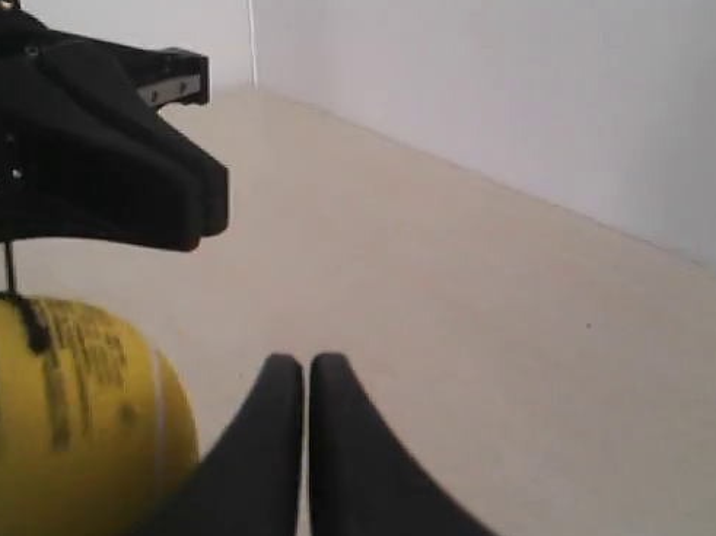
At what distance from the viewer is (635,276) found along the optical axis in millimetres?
562

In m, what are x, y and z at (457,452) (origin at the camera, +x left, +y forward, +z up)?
(-0.053, 0.402, -0.099)

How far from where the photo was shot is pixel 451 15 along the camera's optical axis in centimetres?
67.1

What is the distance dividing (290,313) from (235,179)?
25.5 centimetres

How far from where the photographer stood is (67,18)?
31.06 inches

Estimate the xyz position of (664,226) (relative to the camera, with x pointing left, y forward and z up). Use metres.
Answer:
(-0.244, 0.594, 0.034)

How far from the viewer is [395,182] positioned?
0.713 meters

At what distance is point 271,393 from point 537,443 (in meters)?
0.336

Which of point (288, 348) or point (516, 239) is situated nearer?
point (288, 348)

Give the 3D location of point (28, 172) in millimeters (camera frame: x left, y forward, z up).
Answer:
(96, 203, 28)

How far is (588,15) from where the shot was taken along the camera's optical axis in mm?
567

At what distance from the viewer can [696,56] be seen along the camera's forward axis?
519mm

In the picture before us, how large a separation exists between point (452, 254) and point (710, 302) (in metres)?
0.185

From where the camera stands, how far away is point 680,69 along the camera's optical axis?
20.90 inches

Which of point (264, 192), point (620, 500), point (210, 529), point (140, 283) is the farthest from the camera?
point (264, 192)

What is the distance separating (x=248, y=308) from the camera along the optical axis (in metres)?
0.521

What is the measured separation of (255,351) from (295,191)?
254 mm

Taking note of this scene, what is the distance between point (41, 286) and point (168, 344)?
13.7cm

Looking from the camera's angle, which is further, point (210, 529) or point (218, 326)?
point (218, 326)

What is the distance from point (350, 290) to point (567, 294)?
6.21 inches

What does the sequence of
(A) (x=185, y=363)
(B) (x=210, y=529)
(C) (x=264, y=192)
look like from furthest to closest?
1. (C) (x=264, y=192)
2. (A) (x=185, y=363)
3. (B) (x=210, y=529)

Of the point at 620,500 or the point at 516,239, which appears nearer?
the point at 620,500

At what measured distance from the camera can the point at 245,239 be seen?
24.00 inches
